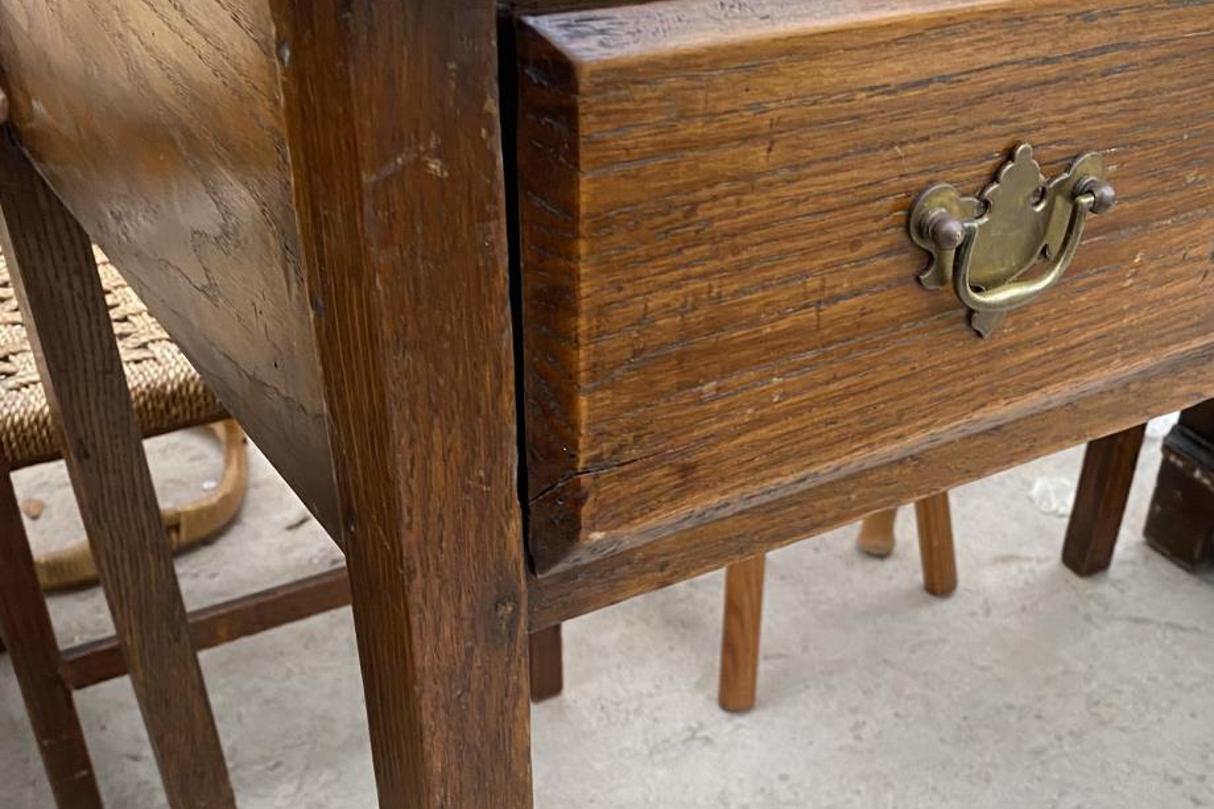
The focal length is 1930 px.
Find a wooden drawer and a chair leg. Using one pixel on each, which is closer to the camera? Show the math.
Wooden drawer: pixel (820, 178), depth ≈ 66.7 cm
Chair leg: pixel (740, 634), depth ≈ 158.5 cm
Compare the depths: 66.7 < 158.5
Answer: wooden drawer
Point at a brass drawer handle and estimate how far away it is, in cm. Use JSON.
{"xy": [1008, 232], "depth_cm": 73.3}
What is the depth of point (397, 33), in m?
0.556
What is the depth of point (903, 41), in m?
0.655
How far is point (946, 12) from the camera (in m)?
0.660
